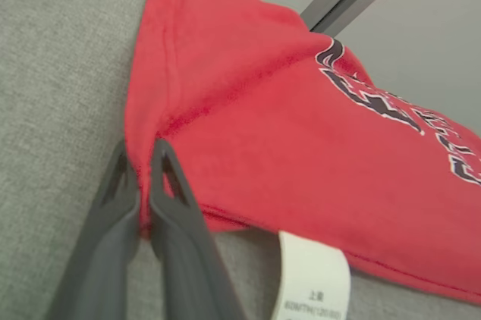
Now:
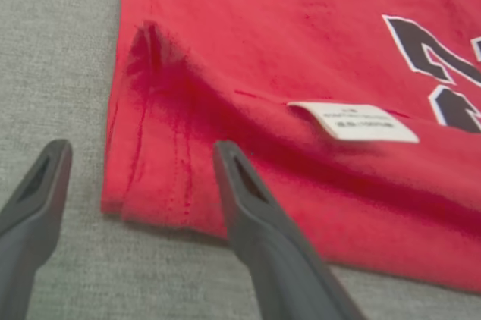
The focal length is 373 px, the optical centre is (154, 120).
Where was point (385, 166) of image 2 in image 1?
moved
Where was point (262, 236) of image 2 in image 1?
on the gripper
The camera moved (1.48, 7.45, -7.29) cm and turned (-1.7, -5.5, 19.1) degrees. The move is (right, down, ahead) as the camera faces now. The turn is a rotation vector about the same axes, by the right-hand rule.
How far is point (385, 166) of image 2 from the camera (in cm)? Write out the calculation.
Match in image 1: it moved, so can't triangulate
Depth ~ 11.8 cm
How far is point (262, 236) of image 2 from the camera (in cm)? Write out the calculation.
Match in image 1: it moves with the camera, so can't triangulate
Depth ~ 7.3 cm
